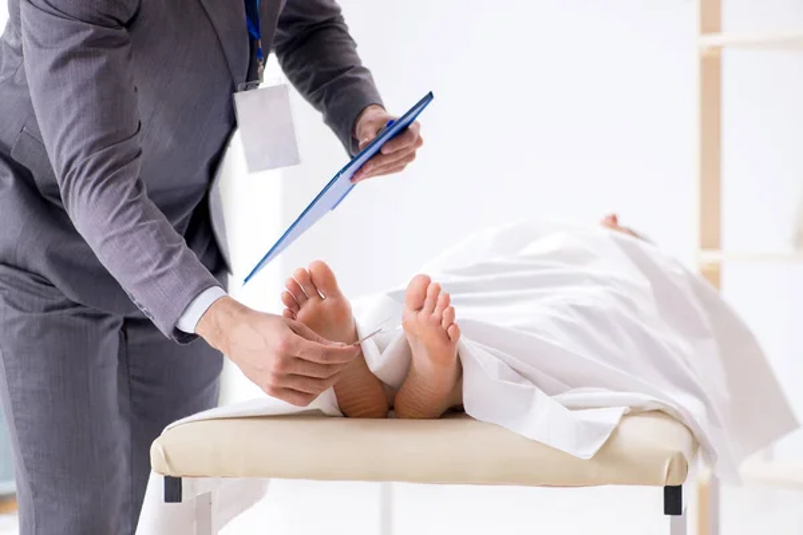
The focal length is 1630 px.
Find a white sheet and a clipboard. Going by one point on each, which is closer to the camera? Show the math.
White sheet: at (586, 345), depth ~ 237.4 cm
Clipboard: at (339, 185), depth ~ 200.7 cm
Depths: 200.7 < 237.4
Closer: clipboard
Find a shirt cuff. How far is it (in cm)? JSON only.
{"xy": [198, 309], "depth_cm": 185.9}
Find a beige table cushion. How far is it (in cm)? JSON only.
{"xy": [416, 452], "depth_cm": 199.8}
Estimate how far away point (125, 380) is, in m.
2.302
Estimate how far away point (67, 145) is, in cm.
191.6
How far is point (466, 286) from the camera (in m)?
2.586
